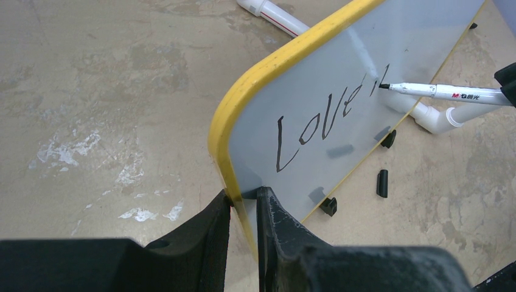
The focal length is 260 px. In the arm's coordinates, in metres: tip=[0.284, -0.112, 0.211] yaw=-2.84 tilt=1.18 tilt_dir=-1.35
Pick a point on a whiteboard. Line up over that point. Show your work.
Whiteboard: at (314, 118)
Where the gripper would land: (248, 191)
Gap right in the image ≈ 0.029 m
Gap up in the image ≈ 0.034 m
Image right, in the arm's axes = (cos(yaw), sin(yaw)) = (cos(-2.84), sin(-2.84)) = (-0.955, -0.297)
Image up, in the arm's axes = (-sin(yaw), cos(yaw)) = (0.297, -0.955)
Move = gap right × image right + gap up × image up = 0.029 × (-0.955, -0.297) + 0.034 × (0.297, -0.955) = (-0.018, -0.041) m
Target = tip + move = (0.284, -0.112) + (-0.018, -0.041) = (0.266, -0.153) m
Distance to move = √((-0.018)² + (-0.041)²) = 0.045 m
Lined up before the move (within 0.02 m)? 0.045 ≥ 0.02, so no
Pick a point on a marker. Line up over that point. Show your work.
Marker: at (456, 93)
Where the gripper would land: (248, 191)
Gap right in the image ≈ 0.133 m
Gap up in the image ≈ 0.064 m
Image right, in the arm's axes = (cos(yaw), sin(yaw)) = (cos(-2.84), sin(-2.84)) = (-0.955, -0.297)
Image up, in the arm's axes = (-sin(yaw), cos(yaw)) = (0.297, -0.955)
Move = gap right × image right + gap up × image up = 0.133 × (-0.955, -0.297) + 0.064 × (0.297, -0.955) = (-0.108, -0.101) m
Target = tip + move = (0.284, -0.112) + (-0.108, -0.101) = (0.176, -0.213) m
Distance to move = √((-0.108)² + (-0.101)²) = 0.148 m
Lined up before the move (within 0.02 m)? 0.148 ≥ 0.02, so no
